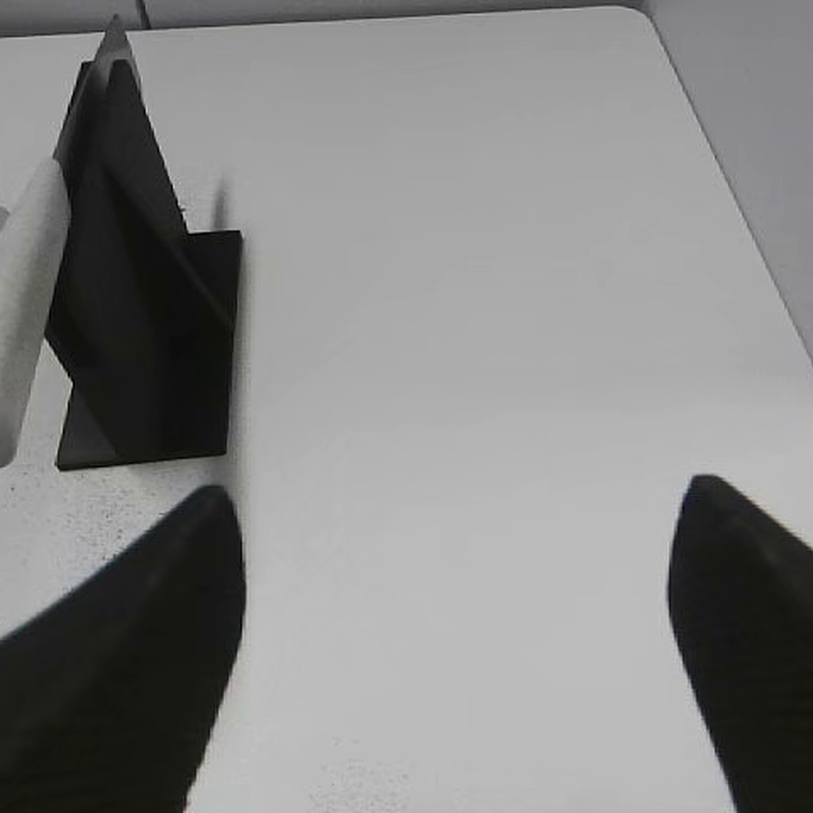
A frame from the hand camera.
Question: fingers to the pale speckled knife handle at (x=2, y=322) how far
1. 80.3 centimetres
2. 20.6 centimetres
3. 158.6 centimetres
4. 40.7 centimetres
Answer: 2

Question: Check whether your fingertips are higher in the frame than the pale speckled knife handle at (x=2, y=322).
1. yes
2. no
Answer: 2

